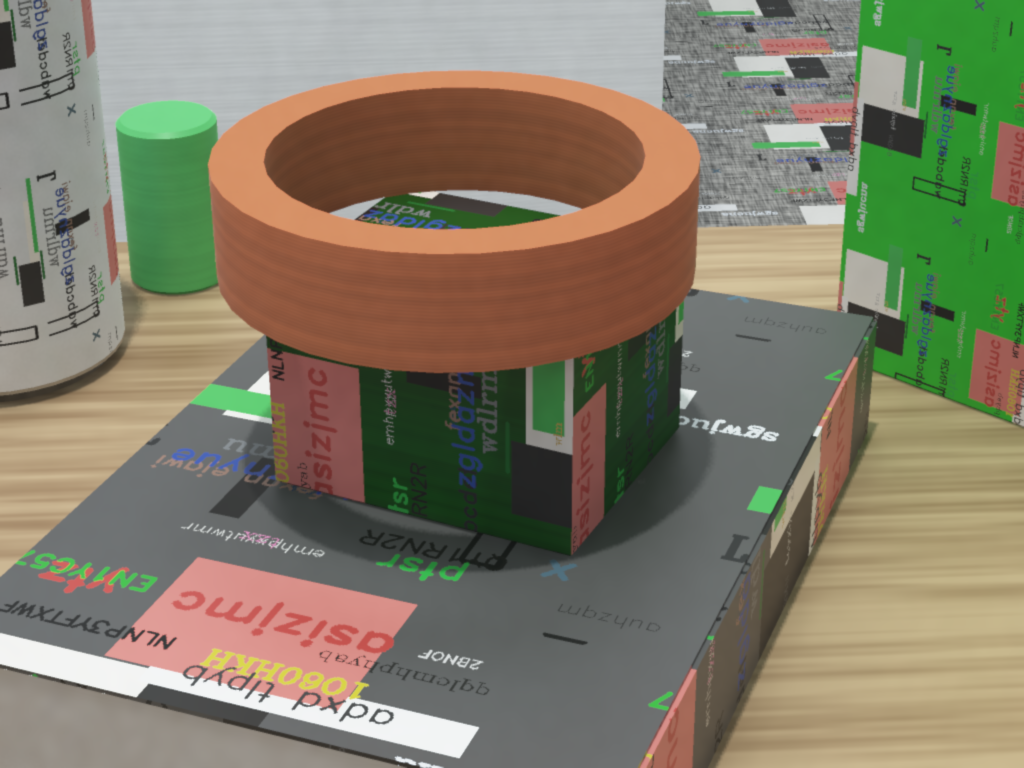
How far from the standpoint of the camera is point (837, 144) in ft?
8.68

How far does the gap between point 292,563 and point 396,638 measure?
0.03 metres

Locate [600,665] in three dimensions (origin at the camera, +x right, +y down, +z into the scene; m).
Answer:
(0.016, 0.052, 0.380)

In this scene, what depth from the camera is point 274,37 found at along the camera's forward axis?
163.1 centimetres

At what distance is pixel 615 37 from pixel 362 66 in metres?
0.20

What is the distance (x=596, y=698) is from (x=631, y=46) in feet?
4.34

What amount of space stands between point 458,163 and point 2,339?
0.14 m

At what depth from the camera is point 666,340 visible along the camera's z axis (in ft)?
1.43

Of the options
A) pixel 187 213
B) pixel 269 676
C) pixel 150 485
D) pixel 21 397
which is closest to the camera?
pixel 269 676

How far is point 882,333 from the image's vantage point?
544 millimetres

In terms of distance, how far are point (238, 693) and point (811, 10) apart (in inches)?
113.04

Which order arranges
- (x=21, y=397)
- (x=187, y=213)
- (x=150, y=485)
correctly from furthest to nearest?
(x=187, y=213)
(x=21, y=397)
(x=150, y=485)

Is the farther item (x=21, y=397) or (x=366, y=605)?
(x=21, y=397)

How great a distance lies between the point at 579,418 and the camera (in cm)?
40.0

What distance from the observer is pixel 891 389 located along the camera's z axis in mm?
542

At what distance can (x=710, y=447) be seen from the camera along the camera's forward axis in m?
0.45

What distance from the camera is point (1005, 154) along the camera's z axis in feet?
1.64

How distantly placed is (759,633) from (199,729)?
0.404ft

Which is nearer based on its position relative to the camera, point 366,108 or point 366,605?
point 366,605

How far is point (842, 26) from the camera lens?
10.051 ft

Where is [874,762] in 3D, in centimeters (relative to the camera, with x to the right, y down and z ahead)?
(7.1, 7.4, 40.6)

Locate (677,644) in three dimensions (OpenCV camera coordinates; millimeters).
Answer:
(31, 49, 386)
